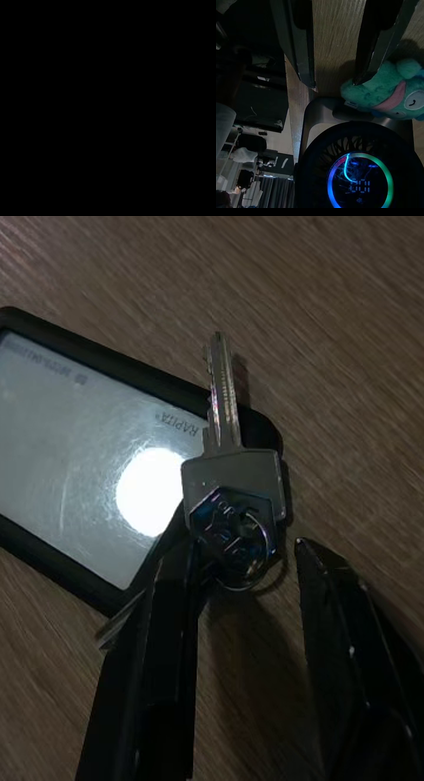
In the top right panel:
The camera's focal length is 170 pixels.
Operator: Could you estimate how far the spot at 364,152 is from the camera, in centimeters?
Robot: 18.3 cm from the camera.
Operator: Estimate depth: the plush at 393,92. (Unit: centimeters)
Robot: 18.1 cm or so.
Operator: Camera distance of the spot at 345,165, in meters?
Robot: About 0.177 m.
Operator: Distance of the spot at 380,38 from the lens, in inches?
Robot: Approximately 2.7 in.
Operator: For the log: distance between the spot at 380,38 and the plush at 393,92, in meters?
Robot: Around 0.124 m, point to point.
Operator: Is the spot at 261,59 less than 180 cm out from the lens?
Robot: Yes.
